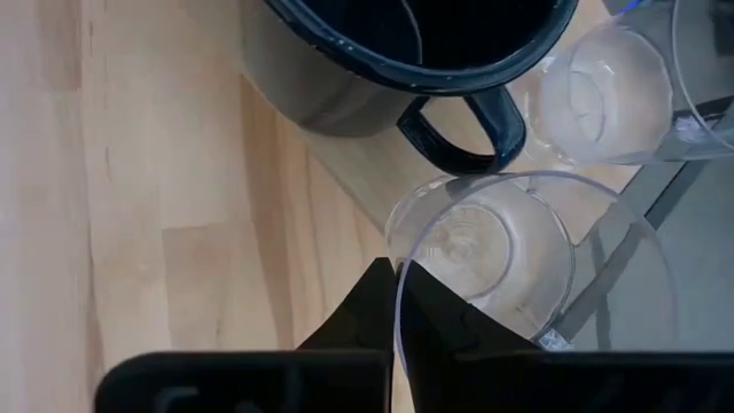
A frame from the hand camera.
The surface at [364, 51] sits 8.6 cm from the camera.
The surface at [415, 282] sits 8.9 cm from the camera.
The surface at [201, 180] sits 29.1 cm from the camera.
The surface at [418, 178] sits 18.7 cm from the camera.
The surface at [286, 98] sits 14.9 cm from the camera.
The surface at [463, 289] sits 15.6 cm from the camera.
